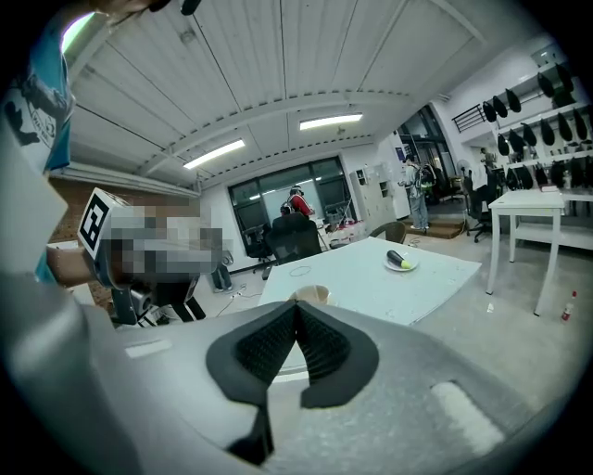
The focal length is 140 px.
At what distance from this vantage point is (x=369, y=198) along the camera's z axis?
3.317 meters

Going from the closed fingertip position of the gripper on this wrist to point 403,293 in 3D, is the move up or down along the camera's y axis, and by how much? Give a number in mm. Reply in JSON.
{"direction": "down", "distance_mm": 111}

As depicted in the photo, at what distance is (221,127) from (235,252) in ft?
9.972

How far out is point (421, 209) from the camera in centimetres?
235.7

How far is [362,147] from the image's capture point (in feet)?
11.757

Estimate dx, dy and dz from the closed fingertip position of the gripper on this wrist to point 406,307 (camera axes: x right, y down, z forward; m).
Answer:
(0.266, 0.124, 0.151)

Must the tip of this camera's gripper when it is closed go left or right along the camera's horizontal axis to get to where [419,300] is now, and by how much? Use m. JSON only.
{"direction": "right", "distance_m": 0.306}

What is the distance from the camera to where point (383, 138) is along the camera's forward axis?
316.2cm

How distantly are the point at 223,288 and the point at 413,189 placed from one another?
4455 millimetres

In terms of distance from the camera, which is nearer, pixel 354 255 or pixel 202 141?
pixel 354 255

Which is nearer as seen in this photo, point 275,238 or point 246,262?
point 275,238

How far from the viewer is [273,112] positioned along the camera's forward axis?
171.2cm

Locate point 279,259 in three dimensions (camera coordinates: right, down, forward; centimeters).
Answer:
(-16.1, 25.0, 128.4)

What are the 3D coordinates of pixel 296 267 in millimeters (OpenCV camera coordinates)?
(2, 200, 783)

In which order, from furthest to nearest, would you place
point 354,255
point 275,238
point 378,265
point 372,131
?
point 372,131 > point 275,238 > point 354,255 > point 378,265

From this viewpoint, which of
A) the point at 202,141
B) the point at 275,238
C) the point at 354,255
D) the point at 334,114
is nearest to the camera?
the point at 354,255

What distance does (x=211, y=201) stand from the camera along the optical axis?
3651 mm

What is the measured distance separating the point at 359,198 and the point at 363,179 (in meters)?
0.530

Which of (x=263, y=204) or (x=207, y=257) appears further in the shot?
(x=263, y=204)

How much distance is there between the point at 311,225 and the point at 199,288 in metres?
2.892

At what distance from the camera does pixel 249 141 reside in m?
2.550

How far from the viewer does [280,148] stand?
3273 millimetres

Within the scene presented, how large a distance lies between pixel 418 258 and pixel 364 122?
3808 millimetres

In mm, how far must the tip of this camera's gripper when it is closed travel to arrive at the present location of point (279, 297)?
451

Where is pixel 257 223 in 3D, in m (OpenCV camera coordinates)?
(-1.169, -0.277, 4.046)

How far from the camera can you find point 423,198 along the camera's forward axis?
224.3 cm

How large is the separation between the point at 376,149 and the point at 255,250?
4.660 metres
